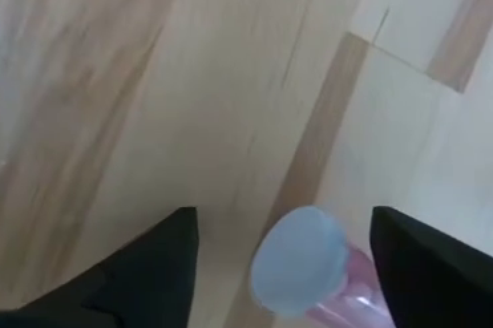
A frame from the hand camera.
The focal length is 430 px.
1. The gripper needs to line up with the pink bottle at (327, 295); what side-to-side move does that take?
Roughly 0.013m to the right for the pink bottle at (327, 295).
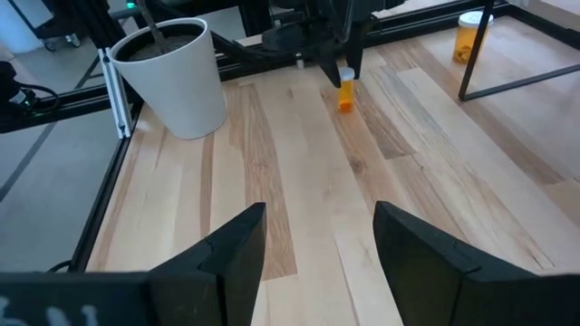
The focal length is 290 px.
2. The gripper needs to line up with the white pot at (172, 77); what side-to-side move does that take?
Roughly 0.166m to the left for the white pot at (172, 77).
